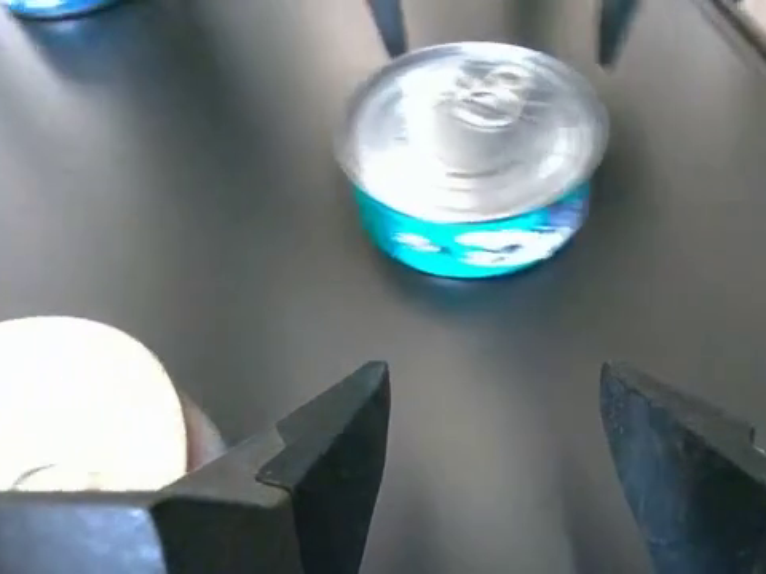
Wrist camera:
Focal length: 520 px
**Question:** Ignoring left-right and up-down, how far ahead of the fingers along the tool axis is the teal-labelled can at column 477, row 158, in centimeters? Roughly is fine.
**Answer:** 6 centimeters

